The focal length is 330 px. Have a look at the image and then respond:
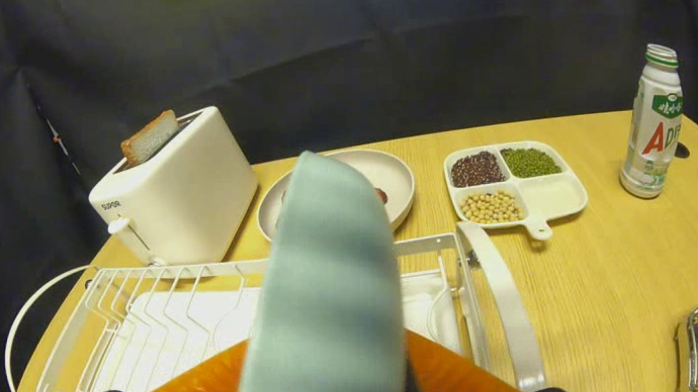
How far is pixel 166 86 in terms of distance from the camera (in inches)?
23.40

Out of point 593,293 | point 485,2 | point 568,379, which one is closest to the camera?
point 568,379

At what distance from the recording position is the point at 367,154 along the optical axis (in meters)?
0.458

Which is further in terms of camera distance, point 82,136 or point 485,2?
point 82,136

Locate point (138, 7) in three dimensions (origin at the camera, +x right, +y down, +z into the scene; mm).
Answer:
(-434, -460, 476)

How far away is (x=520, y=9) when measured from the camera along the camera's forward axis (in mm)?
473

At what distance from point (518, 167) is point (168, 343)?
0.442 metres

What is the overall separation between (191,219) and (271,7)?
0.465 metres

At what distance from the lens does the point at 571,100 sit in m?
0.567

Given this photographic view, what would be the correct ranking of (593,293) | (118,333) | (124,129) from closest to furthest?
(593,293), (118,333), (124,129)

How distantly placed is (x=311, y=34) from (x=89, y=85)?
1.819ft

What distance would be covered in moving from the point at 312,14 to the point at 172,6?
29.1 centimetres

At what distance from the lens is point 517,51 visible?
527mm

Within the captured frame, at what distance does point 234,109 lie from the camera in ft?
2.073

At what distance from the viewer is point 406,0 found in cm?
49.3

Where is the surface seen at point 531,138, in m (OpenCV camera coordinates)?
(0.262, -0.094, 0.418)

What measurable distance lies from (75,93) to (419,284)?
895 mm

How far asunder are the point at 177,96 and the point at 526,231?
68.6 cm

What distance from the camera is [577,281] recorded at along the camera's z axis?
22.5cm

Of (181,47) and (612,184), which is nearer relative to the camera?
(612,184)

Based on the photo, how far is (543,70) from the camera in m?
0.541

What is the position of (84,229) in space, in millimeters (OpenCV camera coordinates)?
(-758, 108, 726)

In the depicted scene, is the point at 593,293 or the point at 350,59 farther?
the point at 350,59
